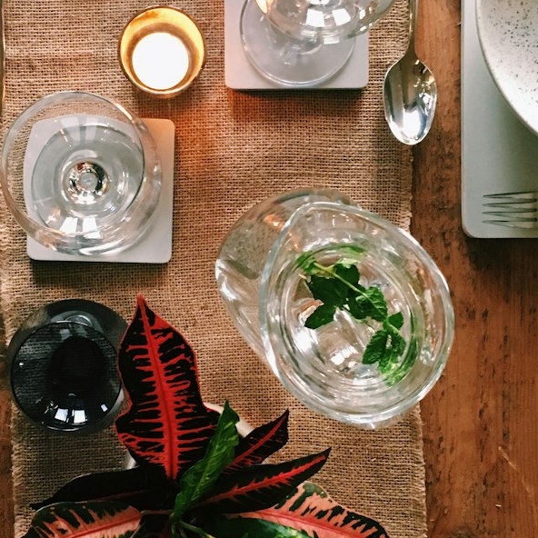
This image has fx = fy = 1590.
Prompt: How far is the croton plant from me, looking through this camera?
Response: 36.8 in

